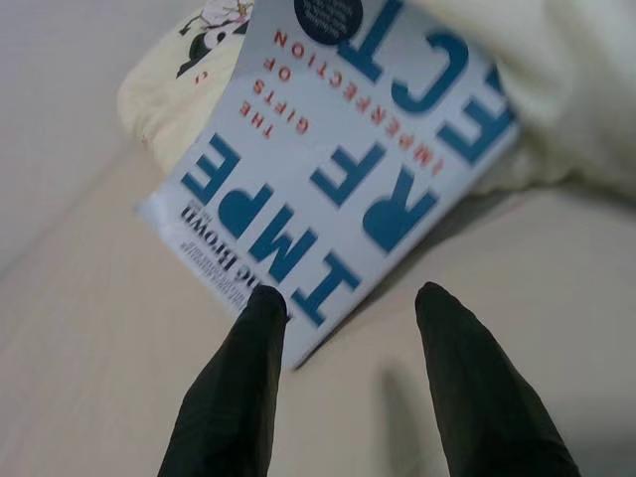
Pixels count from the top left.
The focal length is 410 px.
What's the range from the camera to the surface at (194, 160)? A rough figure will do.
0.26 meters
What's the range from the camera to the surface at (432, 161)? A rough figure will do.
0.20 meters
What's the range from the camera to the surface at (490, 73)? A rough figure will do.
0.19 meters
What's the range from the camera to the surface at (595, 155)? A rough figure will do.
0.18 meters
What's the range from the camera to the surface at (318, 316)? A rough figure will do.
0.23 meters
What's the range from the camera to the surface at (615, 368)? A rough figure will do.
0.15 meters
